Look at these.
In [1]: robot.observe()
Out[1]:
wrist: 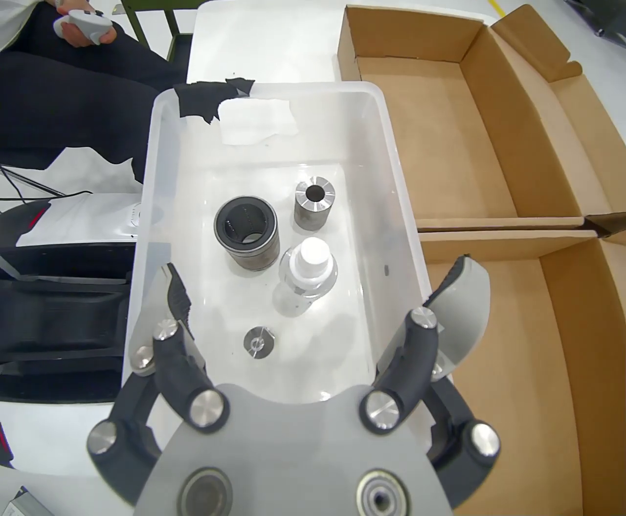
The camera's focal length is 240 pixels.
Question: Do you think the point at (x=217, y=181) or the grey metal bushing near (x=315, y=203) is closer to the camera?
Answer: the grey metal bushing near (x=315, y=203)

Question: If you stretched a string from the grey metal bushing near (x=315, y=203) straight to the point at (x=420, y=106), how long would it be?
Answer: 24.7 centimeters

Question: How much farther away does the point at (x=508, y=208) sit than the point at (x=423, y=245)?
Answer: 7.8 centimeters

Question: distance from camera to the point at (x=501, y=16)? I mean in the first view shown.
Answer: 144.6 centimeters

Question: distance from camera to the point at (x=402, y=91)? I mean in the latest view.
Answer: 32.8 centimeters

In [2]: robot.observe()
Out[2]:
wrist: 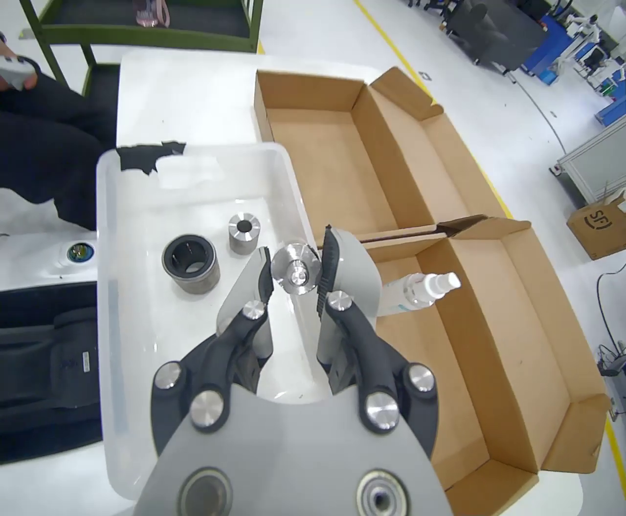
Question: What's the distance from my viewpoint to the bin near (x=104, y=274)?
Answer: 18.8 centimeters

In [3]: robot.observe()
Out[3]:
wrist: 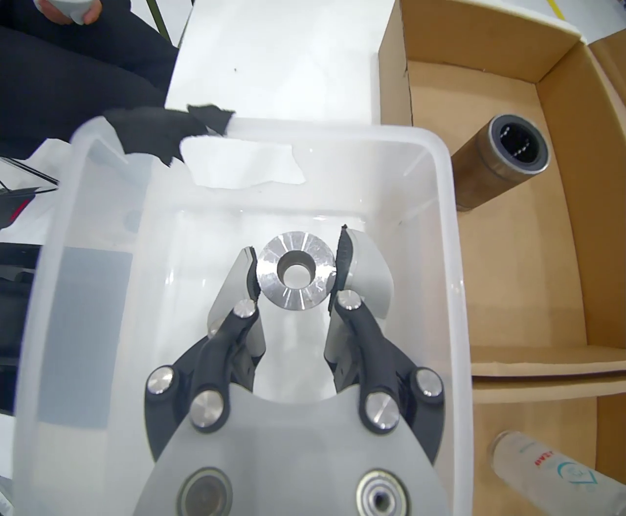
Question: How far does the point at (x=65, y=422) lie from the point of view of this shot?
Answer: 10.6 centimeters

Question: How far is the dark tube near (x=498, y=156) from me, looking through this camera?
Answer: 14.8 centimeters

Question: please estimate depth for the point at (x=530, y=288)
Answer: 19.7 centimeters

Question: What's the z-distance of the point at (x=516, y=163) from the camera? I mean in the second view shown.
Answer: 178.7 centimeters

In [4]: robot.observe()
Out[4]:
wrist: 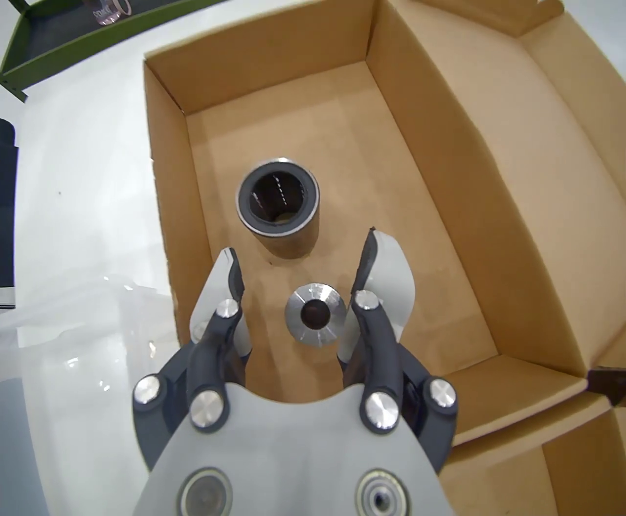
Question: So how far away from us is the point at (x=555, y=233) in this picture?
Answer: 12.6 centimeters

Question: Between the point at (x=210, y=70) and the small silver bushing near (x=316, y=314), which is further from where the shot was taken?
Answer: the point at (x=210, y=70)

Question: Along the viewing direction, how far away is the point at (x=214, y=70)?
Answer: 20.7 centimeters

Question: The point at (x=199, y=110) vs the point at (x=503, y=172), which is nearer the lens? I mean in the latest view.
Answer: the point at (x=503, y=172)

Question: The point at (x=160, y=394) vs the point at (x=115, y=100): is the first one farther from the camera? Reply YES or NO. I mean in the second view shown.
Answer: NO

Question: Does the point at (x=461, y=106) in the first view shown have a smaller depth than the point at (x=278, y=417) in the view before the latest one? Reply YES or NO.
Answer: NO

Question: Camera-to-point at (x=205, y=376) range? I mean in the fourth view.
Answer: 6.4 centimeters

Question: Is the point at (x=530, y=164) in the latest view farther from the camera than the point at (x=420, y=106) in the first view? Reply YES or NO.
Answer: NO

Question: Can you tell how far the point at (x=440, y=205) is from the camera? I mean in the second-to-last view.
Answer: 11.2 centimeters

